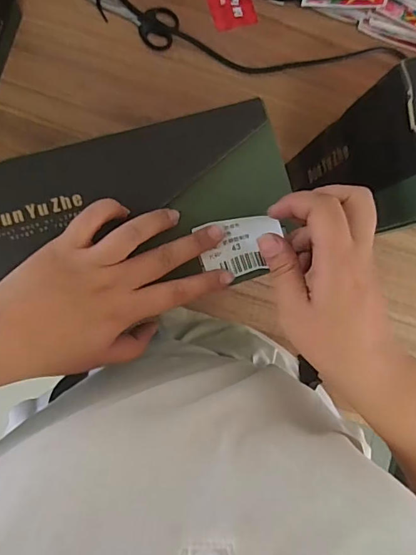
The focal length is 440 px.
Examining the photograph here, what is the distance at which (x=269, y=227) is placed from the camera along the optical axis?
31.5cm

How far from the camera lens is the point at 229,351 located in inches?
16.91

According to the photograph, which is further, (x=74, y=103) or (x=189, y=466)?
(x=74, y=103)

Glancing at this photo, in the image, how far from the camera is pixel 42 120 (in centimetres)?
61.7

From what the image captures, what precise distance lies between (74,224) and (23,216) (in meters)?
0.05

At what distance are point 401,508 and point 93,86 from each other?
631 millimetres

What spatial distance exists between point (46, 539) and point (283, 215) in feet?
0.71

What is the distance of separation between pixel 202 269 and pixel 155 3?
531mm

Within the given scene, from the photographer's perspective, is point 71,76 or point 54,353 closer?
point 54,353

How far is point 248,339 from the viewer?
0.46 m

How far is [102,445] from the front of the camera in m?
0.21

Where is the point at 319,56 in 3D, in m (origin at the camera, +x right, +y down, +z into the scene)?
(0.175, -0.347, 0.694)

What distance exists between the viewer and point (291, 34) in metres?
0.69

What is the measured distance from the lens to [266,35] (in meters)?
0.68

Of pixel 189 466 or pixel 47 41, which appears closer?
pixel 189 466

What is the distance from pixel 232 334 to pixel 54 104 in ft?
1.41

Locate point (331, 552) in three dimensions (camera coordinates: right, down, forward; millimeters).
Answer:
(53, 120, 194)

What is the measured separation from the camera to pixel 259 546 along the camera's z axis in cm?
18.8

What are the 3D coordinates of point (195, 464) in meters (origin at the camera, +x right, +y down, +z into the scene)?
(-0.006, 0.092, 0.217)

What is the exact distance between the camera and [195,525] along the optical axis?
7.58 inches

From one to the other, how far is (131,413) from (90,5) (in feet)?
2.09

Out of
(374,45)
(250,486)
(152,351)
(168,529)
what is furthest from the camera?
(374,45)

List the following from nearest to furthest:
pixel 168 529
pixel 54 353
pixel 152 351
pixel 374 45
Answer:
pixel 168 529
pixel 54 353
pixel 152 351
pixel 374 45
